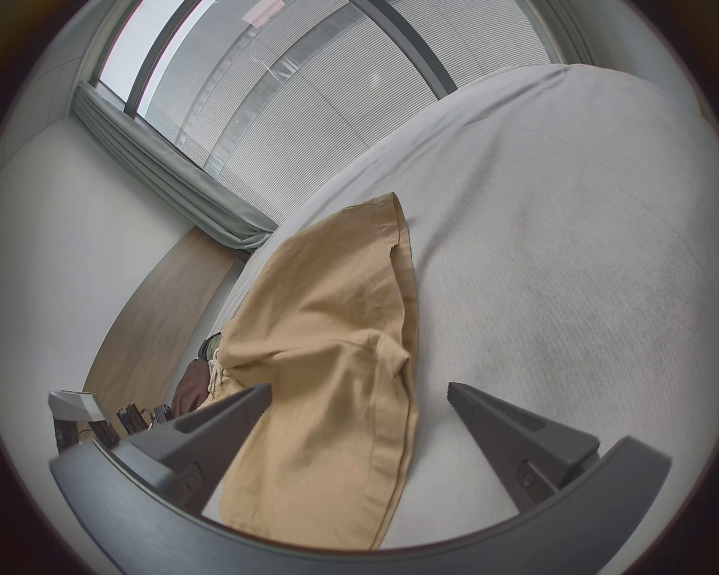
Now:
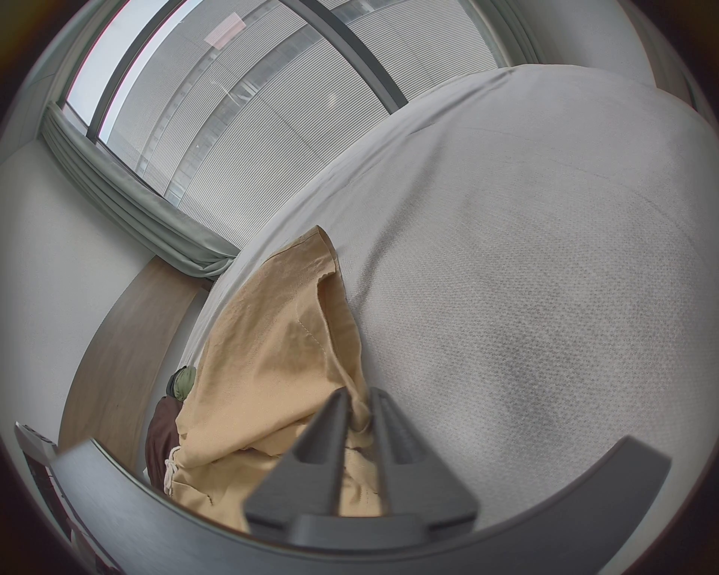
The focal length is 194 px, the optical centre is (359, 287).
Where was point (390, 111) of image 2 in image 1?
[438, 96]
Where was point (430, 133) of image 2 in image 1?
[484, 127]
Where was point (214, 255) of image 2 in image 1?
[252, 228]
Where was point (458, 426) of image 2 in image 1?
hidden
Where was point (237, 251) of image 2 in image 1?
[275, 226]
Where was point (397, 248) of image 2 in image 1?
[451, 247]
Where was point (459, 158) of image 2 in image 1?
[516, 162]
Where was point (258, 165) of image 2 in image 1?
[299, 142]
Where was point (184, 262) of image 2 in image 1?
[221, 234]
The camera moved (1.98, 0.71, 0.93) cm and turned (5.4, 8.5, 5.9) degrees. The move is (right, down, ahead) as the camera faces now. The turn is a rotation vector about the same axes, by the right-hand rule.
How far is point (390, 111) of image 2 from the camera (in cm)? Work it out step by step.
In image 1: (438, 96)
Lens distortion: too large to triangulate
Depth ≈ 82.1 cm
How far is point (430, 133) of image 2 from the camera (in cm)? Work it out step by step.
In image 1: (484, 127)
Lens distortion: too large to triangulate
Depth ≈ 27.0 cm
